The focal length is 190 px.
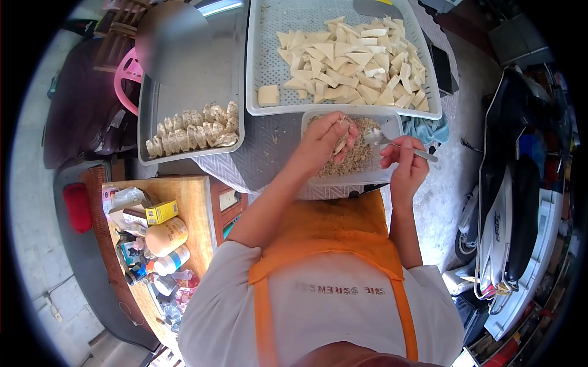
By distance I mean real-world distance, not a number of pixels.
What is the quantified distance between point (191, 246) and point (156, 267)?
0.573 ft

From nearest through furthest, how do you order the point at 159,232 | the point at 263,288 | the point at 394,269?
the point at 263,288
the point at 394,269
the point at 159,232

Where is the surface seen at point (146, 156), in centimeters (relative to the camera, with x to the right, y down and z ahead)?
(-42.1, -10.1, 38.9)

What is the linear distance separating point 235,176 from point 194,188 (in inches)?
10.26

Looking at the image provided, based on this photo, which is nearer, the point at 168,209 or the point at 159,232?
the point at 159,232

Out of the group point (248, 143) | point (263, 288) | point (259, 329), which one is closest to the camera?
point (259, 329)

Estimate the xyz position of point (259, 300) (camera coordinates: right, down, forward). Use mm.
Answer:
(-44, 122, 186)

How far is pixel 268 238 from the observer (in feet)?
1.11

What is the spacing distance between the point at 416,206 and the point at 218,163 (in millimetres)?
1215

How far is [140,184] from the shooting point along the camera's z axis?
0.58m

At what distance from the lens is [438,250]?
1136 mm

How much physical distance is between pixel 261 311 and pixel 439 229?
147.0 centimetres

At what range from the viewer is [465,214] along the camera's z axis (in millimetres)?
913

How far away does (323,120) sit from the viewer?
270 millimetres

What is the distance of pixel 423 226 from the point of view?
43.63 inches

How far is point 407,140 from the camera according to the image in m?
0.25

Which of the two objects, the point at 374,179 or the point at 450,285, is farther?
the point at 450,285

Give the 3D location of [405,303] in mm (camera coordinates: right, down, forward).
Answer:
(134, 138, 177)

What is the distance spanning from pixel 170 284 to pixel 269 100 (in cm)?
79.3

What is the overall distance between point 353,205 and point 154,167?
57.87 inches

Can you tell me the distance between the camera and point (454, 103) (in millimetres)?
361

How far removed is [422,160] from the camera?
0.802 ft
